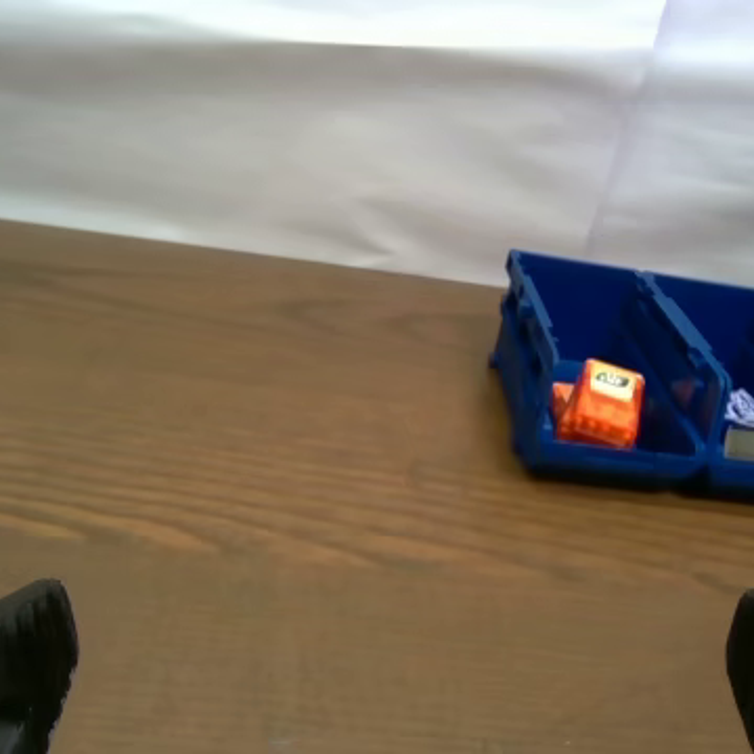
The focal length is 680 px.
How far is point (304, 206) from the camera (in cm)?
58.0
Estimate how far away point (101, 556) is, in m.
0.303
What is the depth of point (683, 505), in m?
0.398
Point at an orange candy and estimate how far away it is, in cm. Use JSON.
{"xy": [600, 419], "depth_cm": 38.5}
